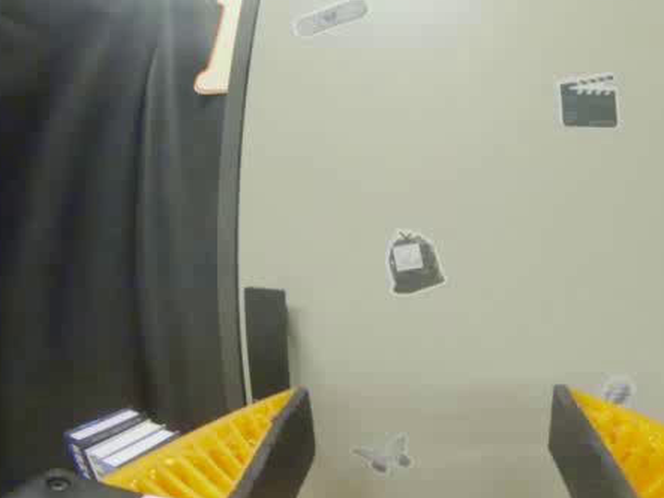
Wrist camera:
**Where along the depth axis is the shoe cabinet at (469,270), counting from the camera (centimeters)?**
Approximately 32.7 centimeters.

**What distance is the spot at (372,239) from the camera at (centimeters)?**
Approximately 34.0 centimeters.

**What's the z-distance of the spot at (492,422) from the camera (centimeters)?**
Approximately 33.4 centimeters.

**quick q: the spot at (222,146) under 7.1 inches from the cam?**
No.

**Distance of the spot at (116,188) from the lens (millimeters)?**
Approximately 1036 millimeters.

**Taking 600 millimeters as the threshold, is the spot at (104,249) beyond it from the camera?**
Yes.

